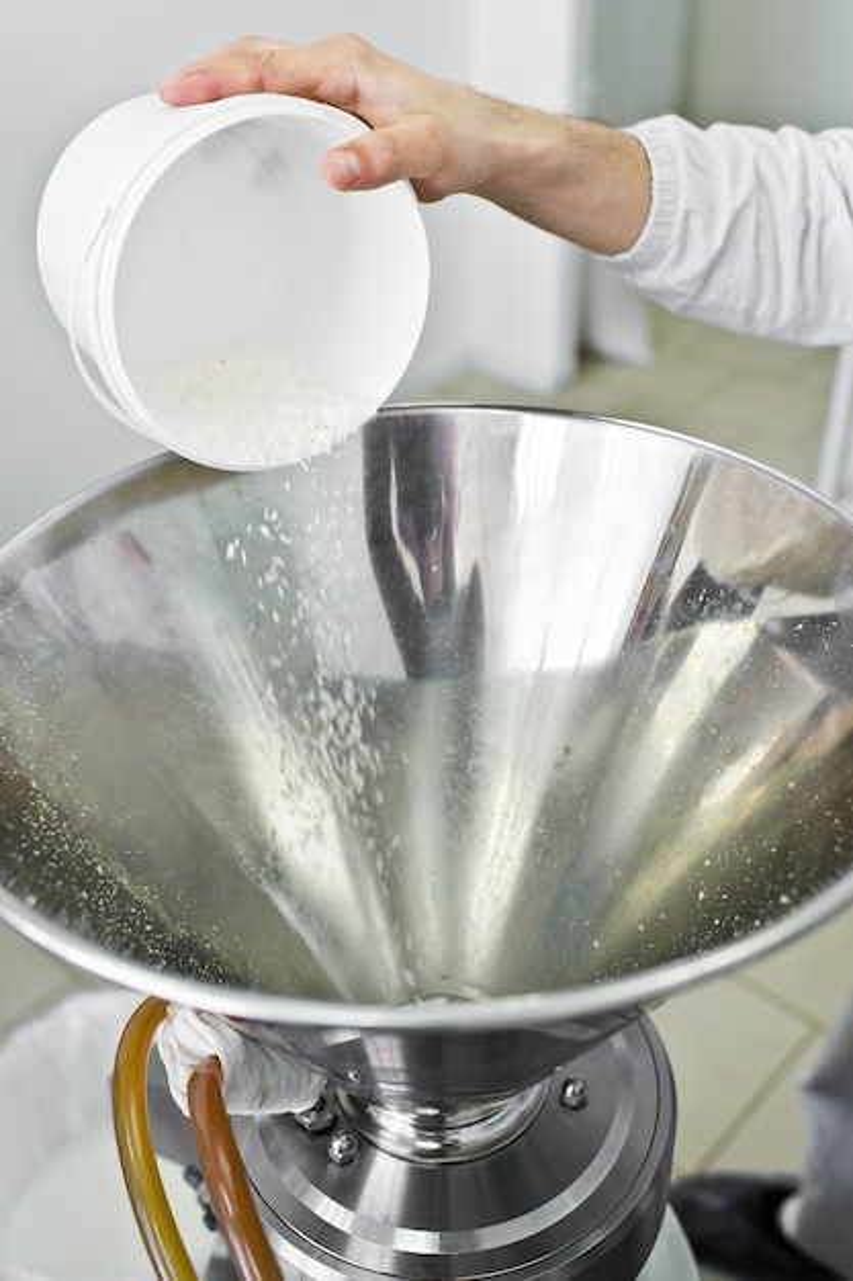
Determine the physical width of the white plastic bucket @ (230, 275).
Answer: approximately 19.5 cm
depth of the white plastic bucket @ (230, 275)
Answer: approximately 92.3 cm
